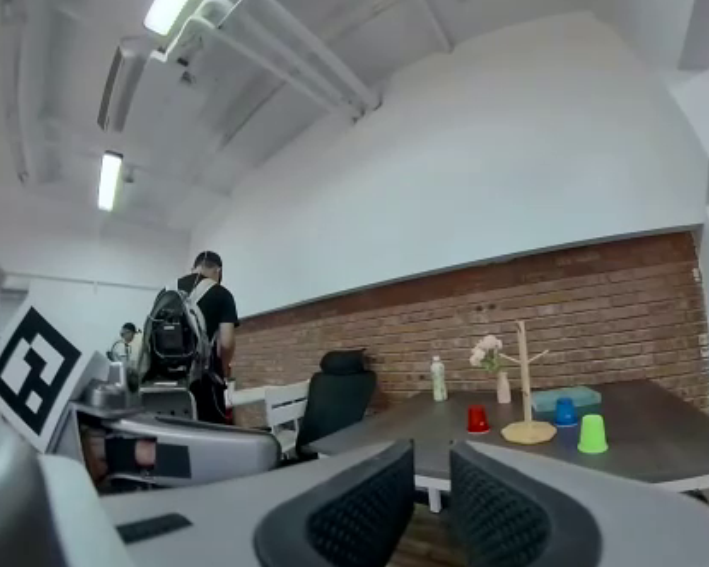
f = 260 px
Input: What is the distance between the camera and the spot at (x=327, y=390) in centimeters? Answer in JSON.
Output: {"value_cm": 156.0}
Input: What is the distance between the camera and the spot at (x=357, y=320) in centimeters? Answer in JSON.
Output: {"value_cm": 178.4}
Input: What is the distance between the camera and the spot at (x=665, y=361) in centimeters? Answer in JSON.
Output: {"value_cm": 55.8}
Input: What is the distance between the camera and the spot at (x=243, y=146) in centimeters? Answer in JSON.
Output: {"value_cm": 271.2}
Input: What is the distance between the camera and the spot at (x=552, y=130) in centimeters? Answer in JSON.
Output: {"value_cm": 95.3}
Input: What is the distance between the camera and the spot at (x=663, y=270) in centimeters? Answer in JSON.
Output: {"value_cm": 62.3}
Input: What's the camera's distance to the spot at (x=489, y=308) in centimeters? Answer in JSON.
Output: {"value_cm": 118.8}
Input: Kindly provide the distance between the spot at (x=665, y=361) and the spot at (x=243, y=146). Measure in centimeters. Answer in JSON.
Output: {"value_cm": 379.9}
